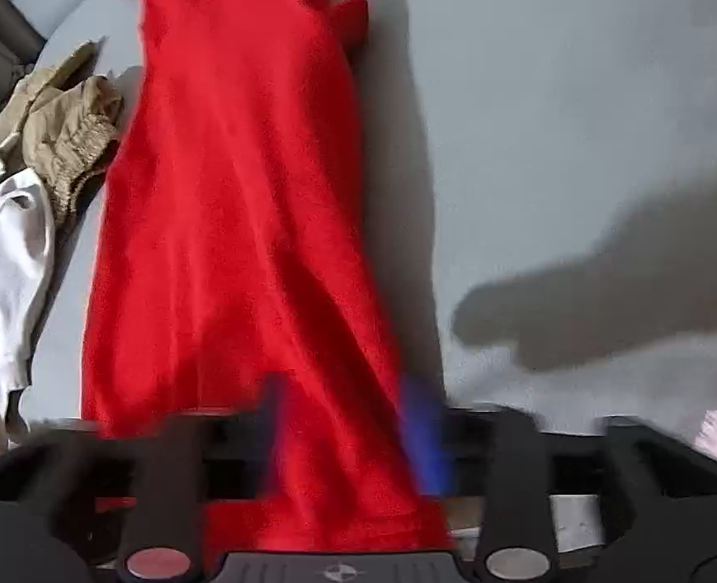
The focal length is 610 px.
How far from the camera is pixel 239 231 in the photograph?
278 mm

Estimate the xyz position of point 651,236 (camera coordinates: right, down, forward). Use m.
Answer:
(0.098, -0.017, 0.187)

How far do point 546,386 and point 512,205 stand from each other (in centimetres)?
7.0

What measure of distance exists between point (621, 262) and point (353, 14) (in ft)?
0.653

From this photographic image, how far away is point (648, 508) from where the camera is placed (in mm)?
65

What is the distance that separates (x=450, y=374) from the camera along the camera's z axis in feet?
0.709

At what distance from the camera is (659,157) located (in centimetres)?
19.3

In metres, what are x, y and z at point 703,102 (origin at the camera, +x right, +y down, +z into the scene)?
(0.125, -0.065, 0.188)

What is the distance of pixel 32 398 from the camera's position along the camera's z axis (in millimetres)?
377

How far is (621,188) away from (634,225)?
0.049ft

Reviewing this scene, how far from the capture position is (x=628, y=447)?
82mm

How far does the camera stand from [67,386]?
34.9cm

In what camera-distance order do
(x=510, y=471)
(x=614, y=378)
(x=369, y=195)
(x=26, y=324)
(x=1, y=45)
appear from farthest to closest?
(x=1, y=45)
(x=26, y=324)
(x=369, y=195)
(x=614, y=378)
(x=510, y=471)

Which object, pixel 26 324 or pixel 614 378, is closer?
pixel 614 378

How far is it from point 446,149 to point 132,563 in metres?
0.223

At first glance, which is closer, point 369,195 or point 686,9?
point 686,9

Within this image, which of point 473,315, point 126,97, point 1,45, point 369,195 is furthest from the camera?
point 1,45

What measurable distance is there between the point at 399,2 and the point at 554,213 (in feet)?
0.536

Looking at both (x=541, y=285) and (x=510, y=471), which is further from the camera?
(x=541, y=285)

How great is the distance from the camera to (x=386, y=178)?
0.266 meters

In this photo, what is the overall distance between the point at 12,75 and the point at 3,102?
0.048 metres

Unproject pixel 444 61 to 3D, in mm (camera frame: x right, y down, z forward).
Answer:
(41, -106, 270)

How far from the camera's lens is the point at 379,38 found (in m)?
0.303
